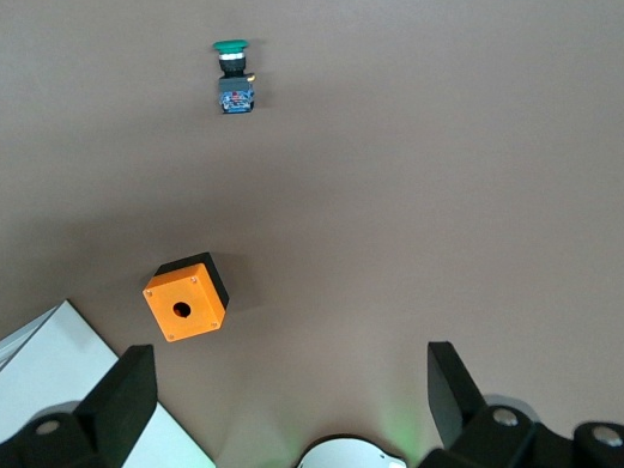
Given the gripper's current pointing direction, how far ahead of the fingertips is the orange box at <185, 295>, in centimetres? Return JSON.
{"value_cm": 38.0}
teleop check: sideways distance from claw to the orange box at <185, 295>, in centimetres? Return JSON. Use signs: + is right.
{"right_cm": -15.0}
